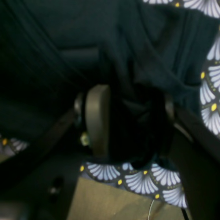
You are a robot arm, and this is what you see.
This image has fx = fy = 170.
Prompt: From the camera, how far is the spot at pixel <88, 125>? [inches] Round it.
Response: 3 inches

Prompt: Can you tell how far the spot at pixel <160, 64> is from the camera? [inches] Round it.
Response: 5 inches

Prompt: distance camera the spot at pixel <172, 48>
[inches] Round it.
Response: 4 inches

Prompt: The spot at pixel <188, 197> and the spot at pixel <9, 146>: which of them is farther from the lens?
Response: the spot at pixel <9, 146>

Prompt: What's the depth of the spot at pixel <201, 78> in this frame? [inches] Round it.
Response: 5 inches

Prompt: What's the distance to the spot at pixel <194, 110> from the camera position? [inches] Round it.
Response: 5 inches

